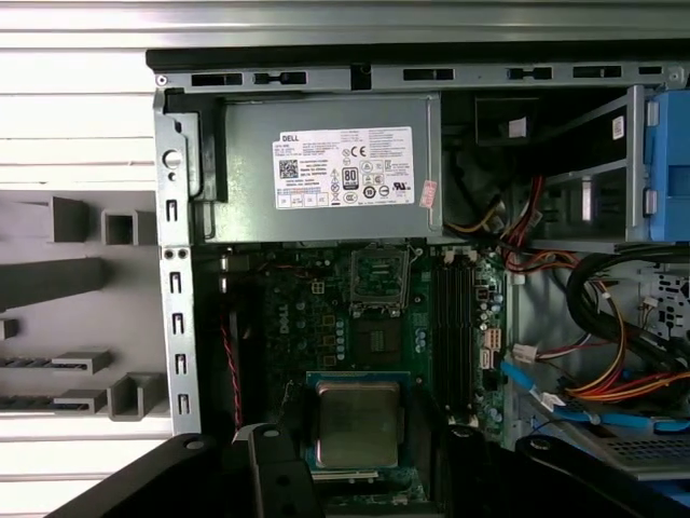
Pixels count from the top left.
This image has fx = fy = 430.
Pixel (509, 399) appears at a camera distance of 0.40 metres.
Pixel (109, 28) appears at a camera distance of 0.38 metres.
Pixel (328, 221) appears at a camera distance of 0.24 metres.
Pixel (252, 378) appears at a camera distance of 0.30 metres.
